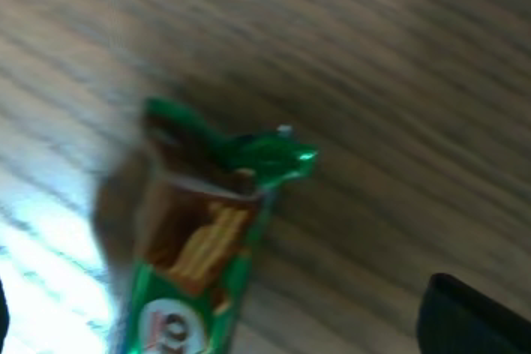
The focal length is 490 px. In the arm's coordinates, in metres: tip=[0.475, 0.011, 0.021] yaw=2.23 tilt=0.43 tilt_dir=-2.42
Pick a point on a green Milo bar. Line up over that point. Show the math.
Green Milo bar: at (219, 176)
Spot straight below the gripper: (203, 287)
Offset right in the image ≈ 0.004 m
Offset up in the image ≈ 0.023 m
Image right, in the arm's axes = (cos(yaw), sin(yaw)) = (cos(2.23), sin(2.23)) = (-0.612, 0.790)
Image up, in the arm's axes = (-sin(yaw), cos(yaw)) = (-0.790, -0.612)
Move = offset right · image right + offset up · image up = 0.004 · (-0.612, 0.790) + 0.023 · (-0.790, -0.612) = (-0.021, -0.011) m
Target = tip + move = (0.475, 0.011) + (-0.021, -0.011) = (0.454, 0.000) m
Distance to move = √((-0.021)² + (-0.011)²) = 0.024 m
Lined up already (within 0.02 m)? 0.024 ≥ 0.02, so no
